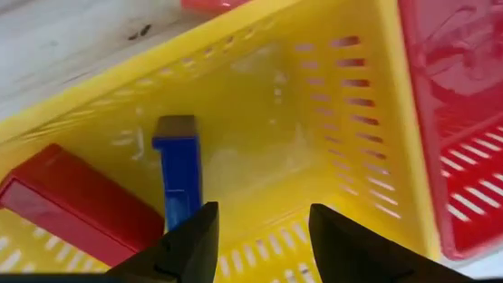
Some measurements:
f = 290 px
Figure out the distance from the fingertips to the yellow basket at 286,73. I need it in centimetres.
6.6 centimetres
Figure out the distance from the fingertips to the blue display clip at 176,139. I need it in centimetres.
4.3 centimetres
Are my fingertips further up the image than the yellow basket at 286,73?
no
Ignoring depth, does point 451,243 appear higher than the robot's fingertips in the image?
no
